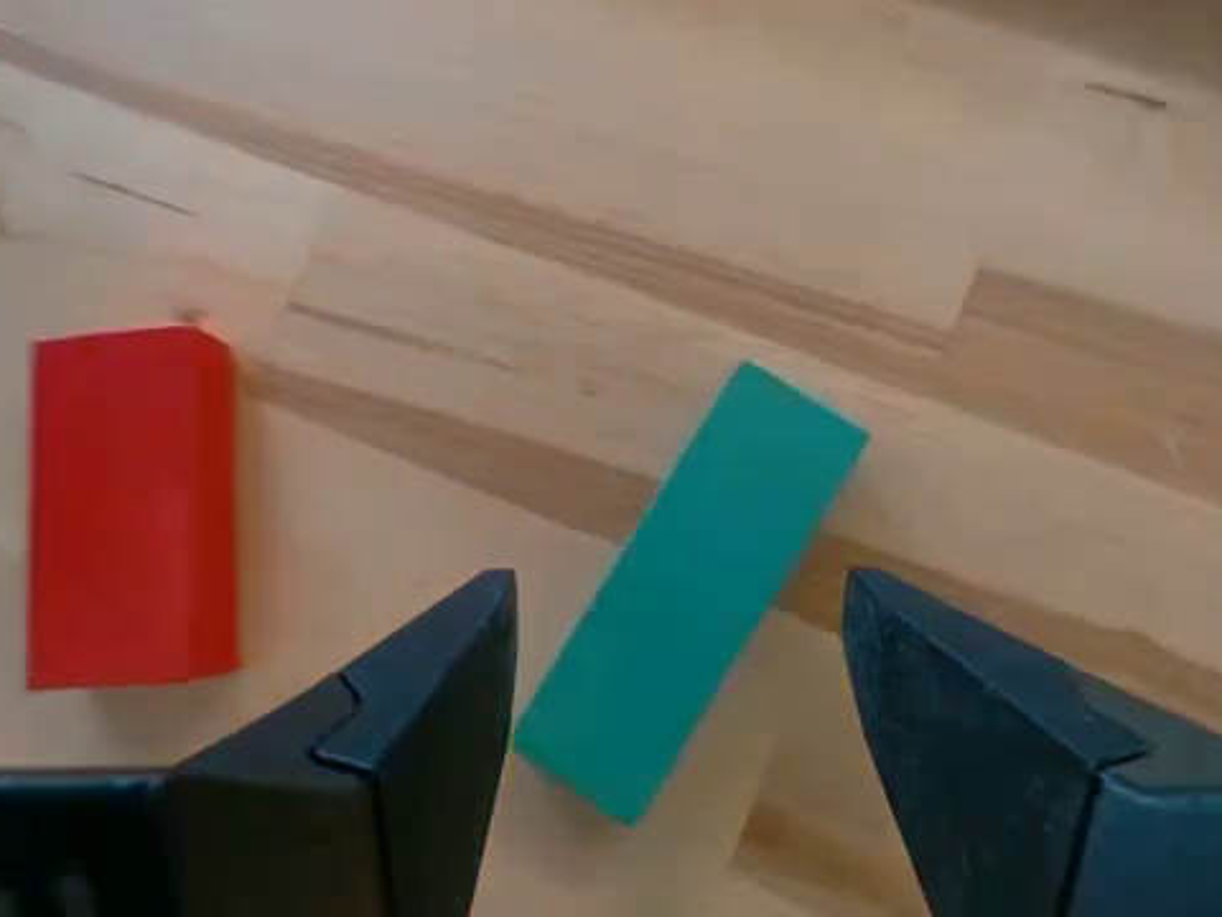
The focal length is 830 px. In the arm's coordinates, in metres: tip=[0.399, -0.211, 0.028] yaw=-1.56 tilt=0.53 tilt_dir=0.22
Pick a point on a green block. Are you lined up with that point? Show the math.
Green block: at (767, 459)
Where the gripper would land: (695, 600)
Gap right in the picture: about 0.012 m
Gap up in the picture: about 0.023 m
Picture right, in the arm's axes = (cos(yaw), sin(yaw)) = (cos(-1.56), sin(-1.56)) = (0.011, -1.000)
Picture up, in the arm's axes = (-sin(yaw), cos(yaw)) = (1.000, 0.011)
Move = gap right * picture right + gap up * picture up = 0.012 * (0.011, -1.000) + 0.023 * (1.000, 0.011) = (0.023, -0.012) m
New position = tip + move = (0.399, -0.211) + (0.023, -0.012) = (0.422, -0.223) m
Length of the move = sqrt(0.023^2 + (-0.012)^2) = 0.026 m
Lined up (within 0.02 m)? 0.026 >= 0.02, so no
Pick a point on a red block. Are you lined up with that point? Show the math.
Red block: at (133, 622)
Where the gripper would land: (695, 600)
Gap right in the picture: about -0.094 m
Gap up in the picture: about -0.004 m
Picture right, in the arm's axes = (cos(yaw), sin(yaw)) = (cos(-1.56), sin(-1.56)) = (0.011, -1.000)
Picture up, in the arm's axes = (-sin(yaw), cos(yaw)) = (1.000, 0.011)
Move = gap right * picture right + gap up * picture up = -0.094 * (0.011, -1.000) + (-0.004) * (1.000, 0.011) = (-0.005, 0.094) m
New position = tip + move = (0.399, -0.211) + (-0.005, 0.094) = (0.394, -0.117) m
Length of the move = sqrt((-0.005)^2 + 0.094^2) = 0.094 m
Lined up (within 0.02 m)? 0.094 >= 0.02, so no
